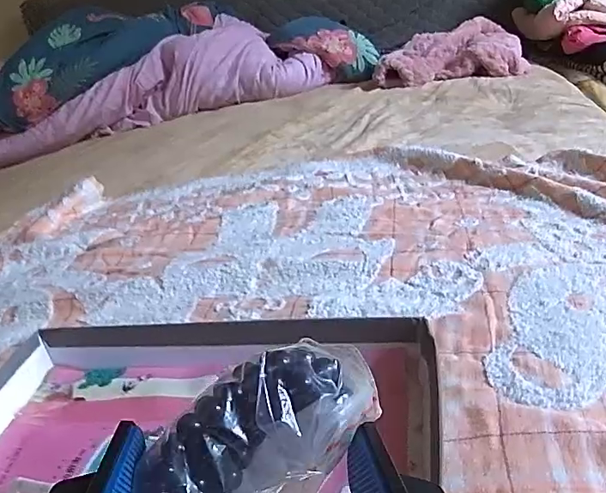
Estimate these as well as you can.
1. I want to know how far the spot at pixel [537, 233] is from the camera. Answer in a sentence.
From the viewpoint of this photo, the spot at pixel [537, 233] is 49.0 cm away.
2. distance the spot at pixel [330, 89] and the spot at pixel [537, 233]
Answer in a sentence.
In the real scene, the spot at pixel [330, 89] and the spot at pixel [537, 233] are separated by 105.8 cm, point to point.
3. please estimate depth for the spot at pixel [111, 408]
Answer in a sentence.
Looking through the camera, the spot at pixel [111, 408] is about 34.1 cm away.
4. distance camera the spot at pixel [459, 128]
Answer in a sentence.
The distance from the camera to the spot at pixel [459, 128] is 88.2 cm.
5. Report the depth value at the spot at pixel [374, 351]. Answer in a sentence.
From the viewpoint of this photo, the spot at pixel [374, 351] is 33.6 cm away.
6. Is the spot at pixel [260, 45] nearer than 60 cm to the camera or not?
No
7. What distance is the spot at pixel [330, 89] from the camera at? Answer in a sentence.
Relative to the camera, the spot at pixel [330, 89] sits at a depth of 144.7 cm.
